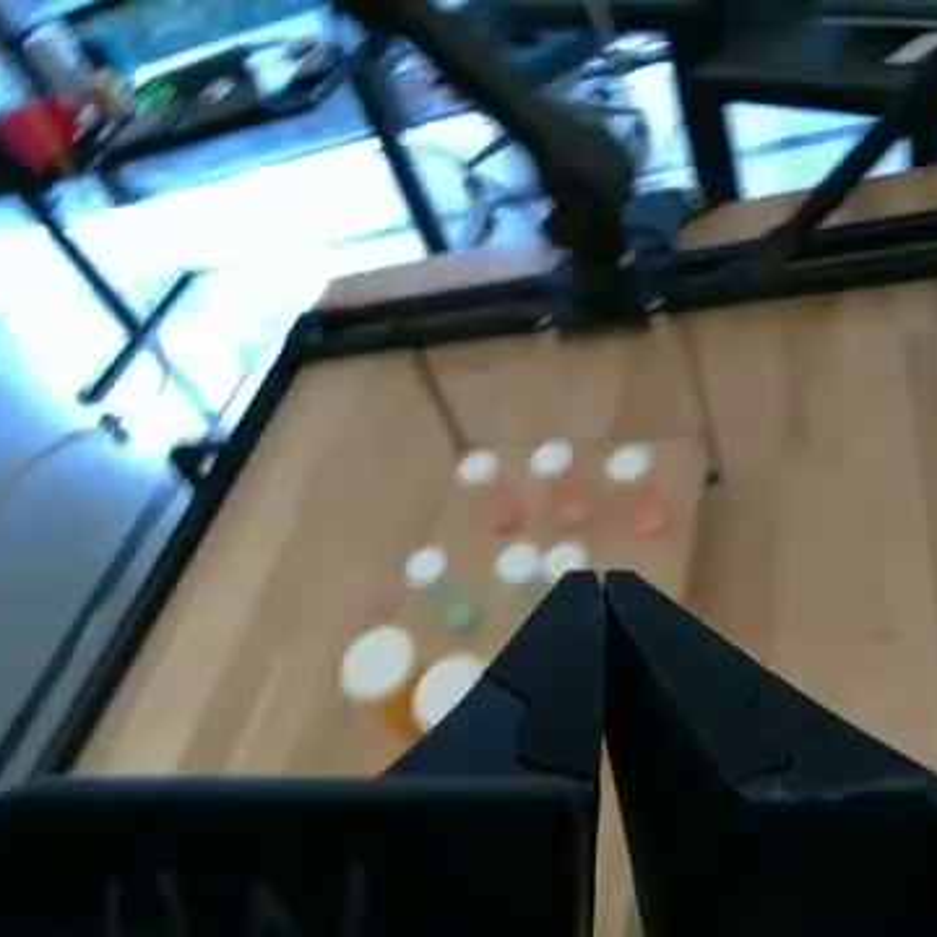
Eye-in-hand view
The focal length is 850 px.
How wide is the white cap located at (381, 659) from the gripper's point of view, in centimetres? A rough figure will do. Return JSON.
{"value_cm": 5}
What's the depth of the white cap located at (381, 659) in this frame, in centimetres? A rough figure will do. Return JSON.
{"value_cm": 48}
